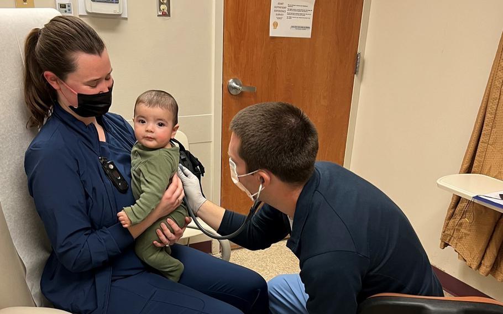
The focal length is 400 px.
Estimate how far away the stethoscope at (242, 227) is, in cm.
131.5
